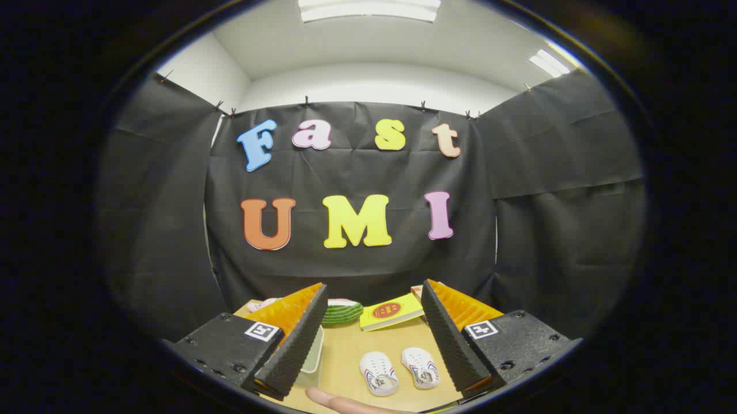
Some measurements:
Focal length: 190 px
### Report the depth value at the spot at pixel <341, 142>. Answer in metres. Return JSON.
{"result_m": 0.950}

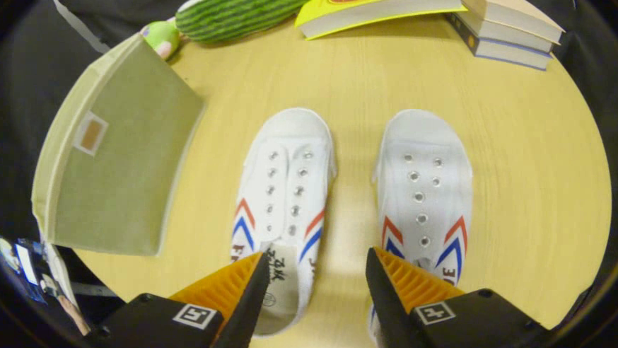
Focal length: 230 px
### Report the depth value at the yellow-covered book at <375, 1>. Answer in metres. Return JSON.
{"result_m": 0.217}

